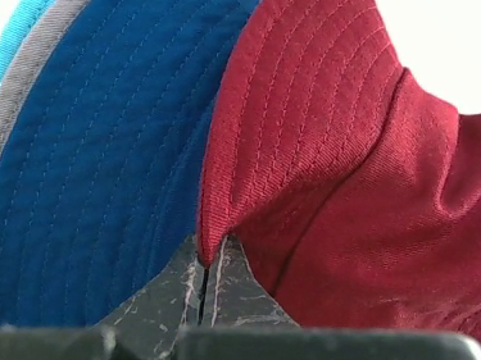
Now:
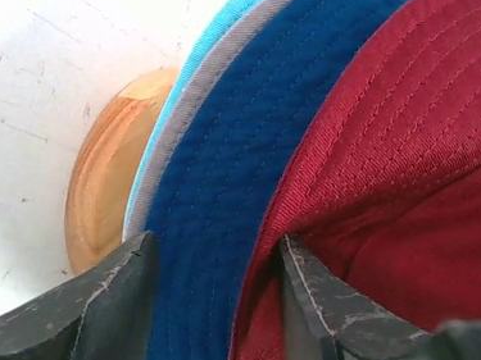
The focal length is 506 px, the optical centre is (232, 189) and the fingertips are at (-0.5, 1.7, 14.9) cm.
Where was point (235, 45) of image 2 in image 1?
[52, 32]
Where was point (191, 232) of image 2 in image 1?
[35, 241]
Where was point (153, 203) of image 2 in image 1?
out of view
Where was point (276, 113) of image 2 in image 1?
[108, 102]
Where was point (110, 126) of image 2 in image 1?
out of view
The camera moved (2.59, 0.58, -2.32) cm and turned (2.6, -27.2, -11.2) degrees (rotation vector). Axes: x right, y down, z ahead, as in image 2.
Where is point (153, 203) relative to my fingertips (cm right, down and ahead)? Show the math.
In image 1: out of view, so can't triangulate
Depth ≈ 15.4 cm
Right of the camera = (x - centre x) × depth / focal length = (153 - 232) × 15.4 / 506 = -2.4 cm
Down from the camera = (y - centre y) × depth / focal length = (203 - 189) × 15.4 / 506 = 0.4 cm
Offset = (right, down, depth) - fingertips = (-2.4, 0.4, 15.4) - (-0.5, 1.7, 14.9) = (-1.9, -1.3, 0.5) cm
Would the fingertips close on that exact spot? maybe
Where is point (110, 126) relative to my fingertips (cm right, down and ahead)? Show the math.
In image 1: out of view, so can't triangulate
Depth ≈ 25.0 cm
Right of the camera = (x - centre x) × depth / focal length = (110 - 232) × 25.0 / 506 = -6.0 cm
Down from the camera = (y - centre y) × depth / focal length = (126 - 189) × 25.0 / 506 = -3.1 cm
Offset = (right, down, depth) - fingertips = (-6.0, -3.1, 25.0) - (-0.5, 1.7, 14.9) = (-5.5, -4.8, 10.1) cm
Would the fingertips close on that exact spot? no
